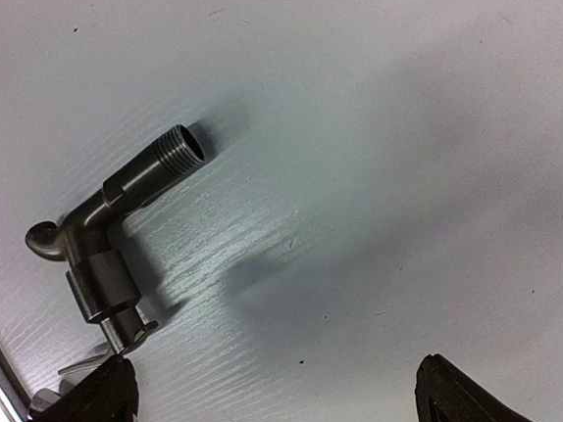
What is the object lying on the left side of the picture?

It is a faucet with a threaded end.

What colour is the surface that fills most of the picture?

The surface is a pale grey.

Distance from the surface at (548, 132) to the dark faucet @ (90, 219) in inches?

8.6

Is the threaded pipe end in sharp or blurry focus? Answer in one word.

Sharp

